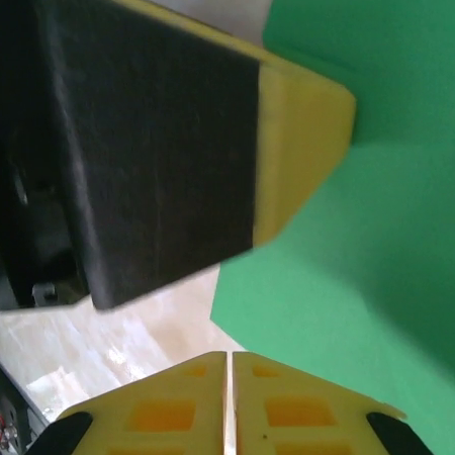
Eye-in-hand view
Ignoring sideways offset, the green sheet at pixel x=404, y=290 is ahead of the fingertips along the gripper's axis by 1.3 cm.
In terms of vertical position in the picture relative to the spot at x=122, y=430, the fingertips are further up.
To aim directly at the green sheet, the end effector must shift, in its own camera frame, up.
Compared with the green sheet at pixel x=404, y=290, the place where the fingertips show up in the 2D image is lower.
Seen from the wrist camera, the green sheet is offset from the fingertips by 4.4 cm to the right.
